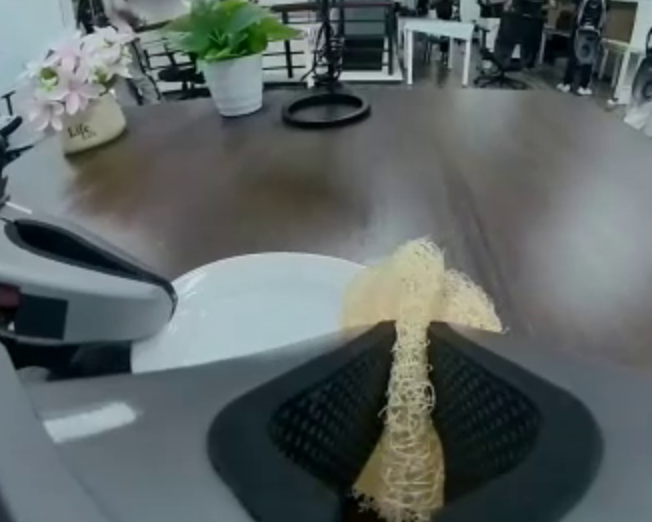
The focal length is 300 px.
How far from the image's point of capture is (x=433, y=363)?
0.350 feet

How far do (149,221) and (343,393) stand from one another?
0.266 metres

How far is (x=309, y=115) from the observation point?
440 mm

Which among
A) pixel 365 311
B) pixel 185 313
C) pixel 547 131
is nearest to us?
pixel 365 311

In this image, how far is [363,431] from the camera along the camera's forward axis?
10.5cm

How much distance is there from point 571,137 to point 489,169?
181 millimetres

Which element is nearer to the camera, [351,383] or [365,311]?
[351,383]

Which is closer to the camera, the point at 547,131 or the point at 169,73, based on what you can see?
the point at 547,131

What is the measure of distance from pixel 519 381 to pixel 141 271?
165mm

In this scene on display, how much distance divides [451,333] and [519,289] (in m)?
0.103

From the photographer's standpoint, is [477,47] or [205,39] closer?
[205,39]

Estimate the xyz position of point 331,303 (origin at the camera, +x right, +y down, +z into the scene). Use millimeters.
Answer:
(3, 24, 179)

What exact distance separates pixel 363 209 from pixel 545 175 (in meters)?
0.195

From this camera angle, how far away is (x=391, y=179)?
0.925ft

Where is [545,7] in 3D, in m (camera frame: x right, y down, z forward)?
(2.092, -2.512, 1.792)

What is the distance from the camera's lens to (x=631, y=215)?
0.595 feet

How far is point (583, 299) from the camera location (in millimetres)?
149

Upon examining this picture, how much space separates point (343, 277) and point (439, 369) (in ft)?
0.310

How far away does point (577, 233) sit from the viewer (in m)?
0.186

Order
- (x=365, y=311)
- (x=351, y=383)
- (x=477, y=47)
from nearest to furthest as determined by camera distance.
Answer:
(x=351, y=383)
(x=365, y=311)
(x=477, y=47)

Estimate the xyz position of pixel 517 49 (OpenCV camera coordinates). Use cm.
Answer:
(184.2, -209.7, 212.2)

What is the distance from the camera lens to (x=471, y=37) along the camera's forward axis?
2429 millimetres

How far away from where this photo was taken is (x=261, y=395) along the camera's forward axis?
0.075 m
